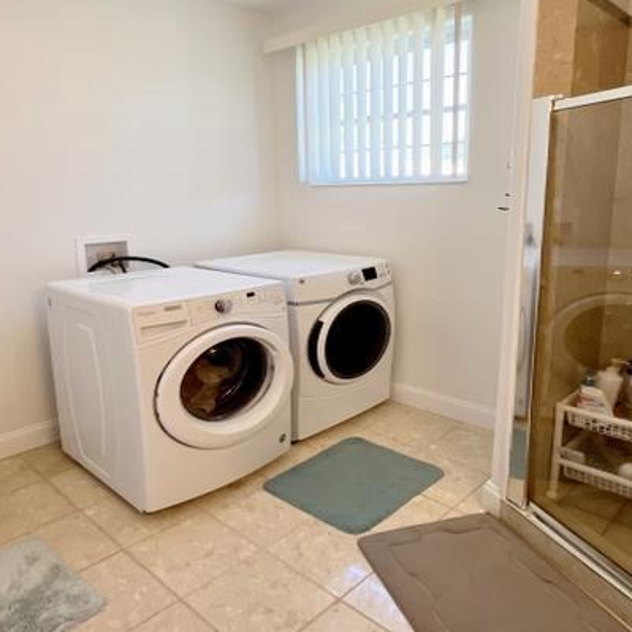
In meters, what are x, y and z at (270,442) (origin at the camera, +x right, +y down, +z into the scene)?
(-0.21, 0.51, 2.15)

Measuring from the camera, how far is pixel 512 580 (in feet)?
5.60

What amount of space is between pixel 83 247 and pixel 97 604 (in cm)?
148

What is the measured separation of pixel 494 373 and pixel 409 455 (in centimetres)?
59

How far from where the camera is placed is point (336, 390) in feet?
8.17

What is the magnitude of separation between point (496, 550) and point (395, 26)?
2.26 m

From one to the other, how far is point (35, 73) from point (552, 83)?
2049 mm

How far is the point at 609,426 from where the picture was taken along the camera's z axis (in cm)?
188

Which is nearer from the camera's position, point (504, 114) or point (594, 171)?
point (594, 171)

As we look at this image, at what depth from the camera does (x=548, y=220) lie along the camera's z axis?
5.52 ft

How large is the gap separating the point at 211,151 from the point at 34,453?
5.89 feet

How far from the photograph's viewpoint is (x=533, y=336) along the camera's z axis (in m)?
1.77

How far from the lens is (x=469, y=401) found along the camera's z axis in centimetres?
266

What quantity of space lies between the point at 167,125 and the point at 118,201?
1.63 ft

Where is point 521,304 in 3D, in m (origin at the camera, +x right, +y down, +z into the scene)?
(0.68, -0.05, 1.76)

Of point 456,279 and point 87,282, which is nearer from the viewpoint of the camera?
point 87,282

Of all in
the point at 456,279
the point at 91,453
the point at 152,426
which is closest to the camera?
the point at 152,426

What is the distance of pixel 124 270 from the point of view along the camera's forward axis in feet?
8.04

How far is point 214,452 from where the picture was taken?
1929mm

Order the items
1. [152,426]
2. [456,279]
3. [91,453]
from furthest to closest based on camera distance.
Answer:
1. [456,279]
2. [91,453]
3. [152,426]

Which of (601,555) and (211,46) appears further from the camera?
(211,46)

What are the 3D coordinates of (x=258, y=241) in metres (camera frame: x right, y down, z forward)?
(-0.38, -0.49, 3.12)

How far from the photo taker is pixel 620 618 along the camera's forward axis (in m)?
1.60
